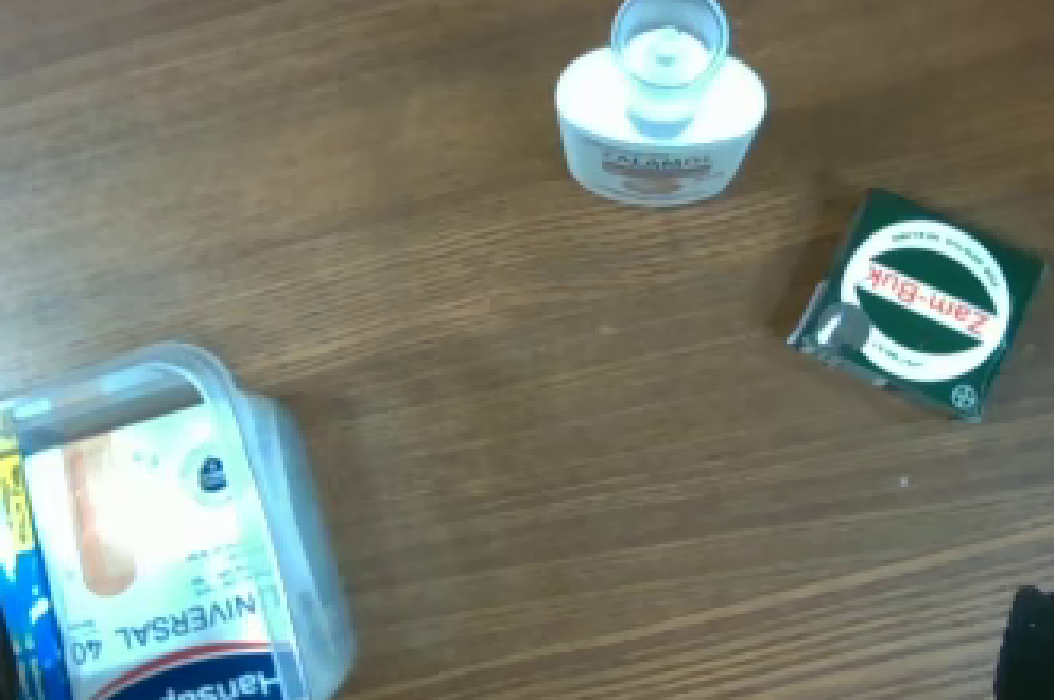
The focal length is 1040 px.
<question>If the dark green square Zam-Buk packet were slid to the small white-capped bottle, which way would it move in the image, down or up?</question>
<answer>up</answer>
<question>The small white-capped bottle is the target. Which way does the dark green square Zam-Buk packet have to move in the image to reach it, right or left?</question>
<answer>left</answer>
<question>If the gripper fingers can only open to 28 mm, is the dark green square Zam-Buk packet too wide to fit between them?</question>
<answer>yes</answer>
